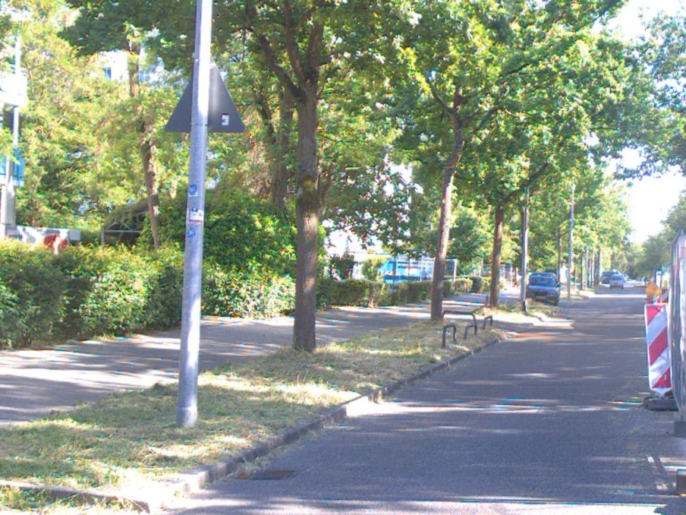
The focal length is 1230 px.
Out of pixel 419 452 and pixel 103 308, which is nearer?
pixel 419 452

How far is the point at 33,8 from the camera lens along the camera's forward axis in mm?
26728

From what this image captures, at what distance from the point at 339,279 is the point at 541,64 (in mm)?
16877

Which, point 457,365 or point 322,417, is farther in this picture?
point 457,365

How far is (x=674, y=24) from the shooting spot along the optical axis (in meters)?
44.4

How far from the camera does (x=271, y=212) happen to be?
35711mm

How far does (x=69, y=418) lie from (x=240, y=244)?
2103 cm

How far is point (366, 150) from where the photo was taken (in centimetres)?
3697

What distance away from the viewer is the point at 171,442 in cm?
1109

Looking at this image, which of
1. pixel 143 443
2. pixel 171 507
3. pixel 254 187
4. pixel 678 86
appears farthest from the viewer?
pixel 678 86

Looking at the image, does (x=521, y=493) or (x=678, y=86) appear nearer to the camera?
(x=521, y=493)

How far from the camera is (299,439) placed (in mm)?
12255

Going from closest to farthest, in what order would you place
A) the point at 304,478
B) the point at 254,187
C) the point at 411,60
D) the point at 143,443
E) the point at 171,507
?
the point at 171,507 → the point at 304,478 → the point at 143,443 → the point at 411,60 → the point at 254,187

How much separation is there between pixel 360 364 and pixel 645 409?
5191 millimetres

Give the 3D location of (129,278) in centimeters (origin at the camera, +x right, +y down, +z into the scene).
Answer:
(-394, 38, 2329)

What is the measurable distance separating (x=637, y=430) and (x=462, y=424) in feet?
6.32

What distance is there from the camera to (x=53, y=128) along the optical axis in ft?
190

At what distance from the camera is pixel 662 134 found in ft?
140

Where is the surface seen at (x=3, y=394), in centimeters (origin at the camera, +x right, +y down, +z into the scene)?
(-384, 149, 1442)

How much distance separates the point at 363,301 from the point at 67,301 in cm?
2477

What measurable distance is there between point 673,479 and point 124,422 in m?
5.49

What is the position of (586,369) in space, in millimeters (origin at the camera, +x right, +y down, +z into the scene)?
(4189, 1841, 20812)

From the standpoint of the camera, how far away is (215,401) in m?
14.0
